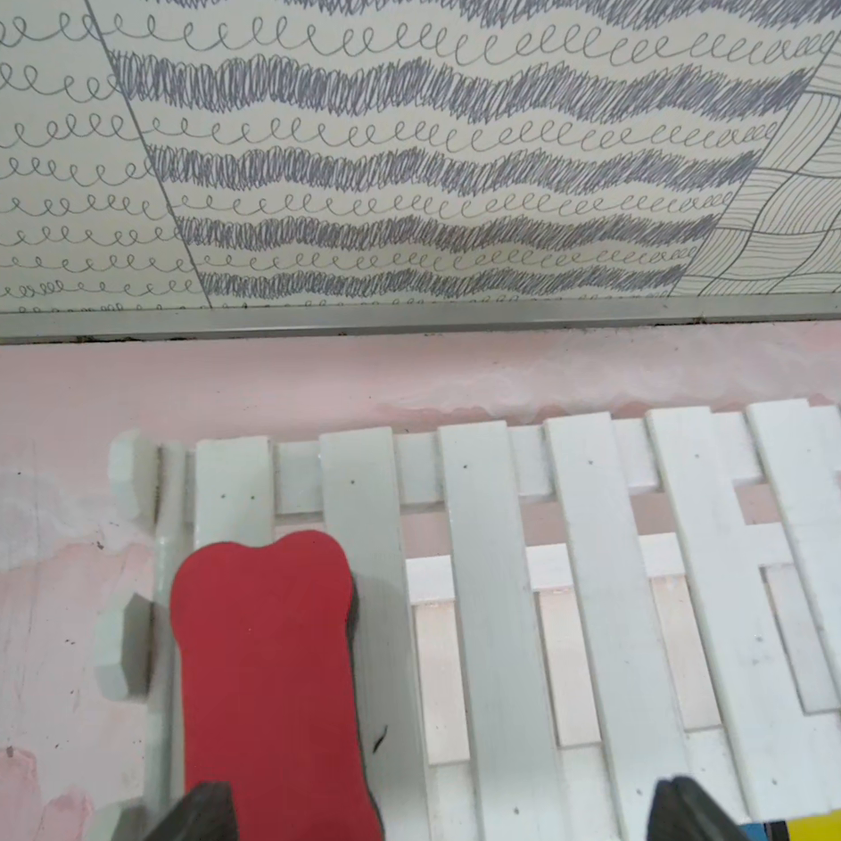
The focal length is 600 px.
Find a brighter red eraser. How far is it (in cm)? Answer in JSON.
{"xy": [260, 606], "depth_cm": 12.4}
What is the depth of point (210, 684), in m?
0.118
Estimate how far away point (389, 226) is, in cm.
45.1
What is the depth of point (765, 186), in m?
0.449
